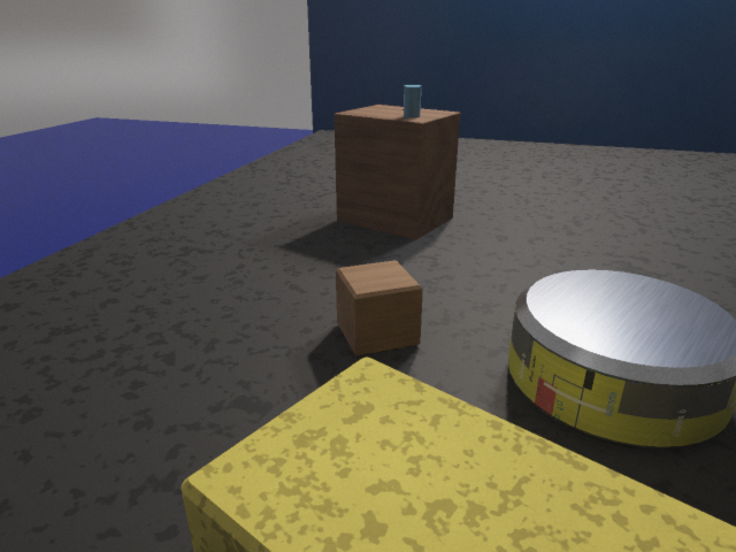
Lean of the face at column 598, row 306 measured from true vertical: 90 deg
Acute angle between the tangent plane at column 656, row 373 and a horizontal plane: 45 deg
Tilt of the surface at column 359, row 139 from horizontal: 90 deg
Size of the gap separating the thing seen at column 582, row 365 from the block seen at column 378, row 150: 14 cm
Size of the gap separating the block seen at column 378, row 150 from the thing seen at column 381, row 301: 11 cm
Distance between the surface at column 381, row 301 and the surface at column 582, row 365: 9 cm
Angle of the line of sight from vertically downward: 65 deg
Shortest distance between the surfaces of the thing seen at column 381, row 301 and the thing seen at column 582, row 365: 4 cm
